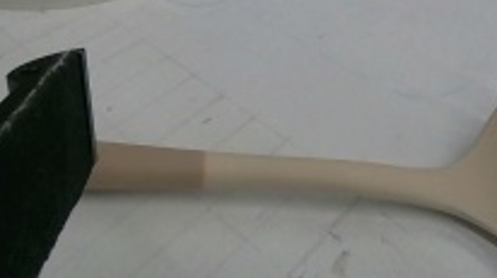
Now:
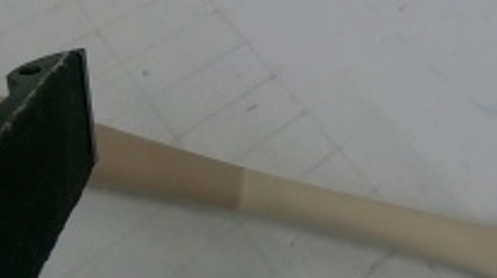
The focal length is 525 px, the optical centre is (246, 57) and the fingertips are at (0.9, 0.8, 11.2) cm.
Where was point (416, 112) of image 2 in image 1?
[348, 105]
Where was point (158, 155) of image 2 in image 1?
[133, 154]
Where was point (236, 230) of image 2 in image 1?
[207, 213]
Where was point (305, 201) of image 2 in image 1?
[264, 174]
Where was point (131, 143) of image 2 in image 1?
[113, 148]
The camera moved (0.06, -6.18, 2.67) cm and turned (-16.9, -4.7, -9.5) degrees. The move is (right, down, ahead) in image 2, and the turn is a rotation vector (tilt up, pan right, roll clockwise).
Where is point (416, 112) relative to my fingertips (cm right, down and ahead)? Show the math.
In image 1: (348, 105)
Lens distortion: small
Corrected for the turn = (348, 105) rotated by (16.9, 4.7, 9.5) degrees = (399, -31)
Parallax in y = -31 - 112 = -143 px
Pixels from centre = -31 - 57 = -88 px
Depth = (focal length · move down - pixels from centre · move ahead) / parallax = (525 · (-6.18) - (-88) · 2.67) / (-143) = (-3244.5 - (-234.96)) / (-143) = -3009.54 / (-143) = 21.0 cm
Right of the camera = (x - centre x) · depth / focal length = (416 - 246) · 21.0 / 525 = 6.8 cm
Down from the camera = (y - centre y) · depth / focal length = (112 - 57) · 21.0 / 525 = 2.2 cm
Offset = (right, down, depth) - fingertips = (6.8, 2.2, 21.0) - (0.9, 0.8, 11.2) = (5.9, 1.4, 9.8) cm
Would the fingertips close on that exact spot? no
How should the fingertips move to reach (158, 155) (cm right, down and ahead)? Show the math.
In image 1: (133, 154)
Lens distortion: small
Corrected for the turn = (133, 154) rotated by (16.9, 4.7, 9.5) degrees = (177, -18)
Parallax in y = -18 - 155 = -173 px
Pixels from centre = -18 - 57 = -75 px
Depth = (focal length · move down - pixels from centre · move ahead) / parallax = (525 · (-6.18) - (-75) · 2.67) / (-173) = (-3244.5 - (-200.25)) / (-173) = -3044.25 / (-173) = 17.6 cm
Right of the camera = (x - centre x) · depth / focal length = (158 - 246) · 17.6 / 525 = -3.0 cm
Down from the camera = (y - centre y) · depth / focal length = (155 - 57) · 17.6 / 525 = 3.3 cm
Offset = (right, down, depth) - fingertips = (-3.0, 3.3, 17.6) - (0.9, 0.8, 11.2) = (-3.9, 2.5, 6.4) cm
Would the fingertips close on that exact spot? no
